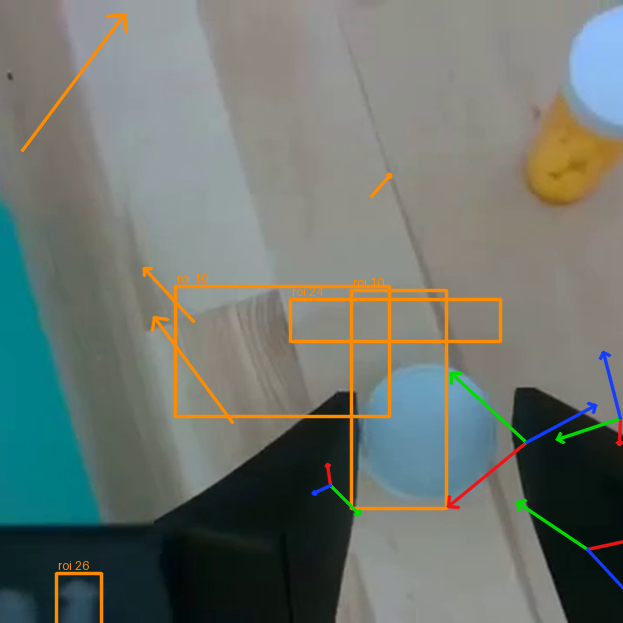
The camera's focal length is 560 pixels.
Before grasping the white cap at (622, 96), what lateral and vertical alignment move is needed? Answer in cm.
About 3.9 cm to the right and 5.9 cm up.
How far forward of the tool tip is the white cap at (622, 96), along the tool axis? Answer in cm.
About 2.5 cm.
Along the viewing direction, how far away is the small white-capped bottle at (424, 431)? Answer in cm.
10.7 cm.
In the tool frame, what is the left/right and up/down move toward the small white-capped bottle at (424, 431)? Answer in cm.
Correction is 0.2 cm to the left and 0.2 cm down.
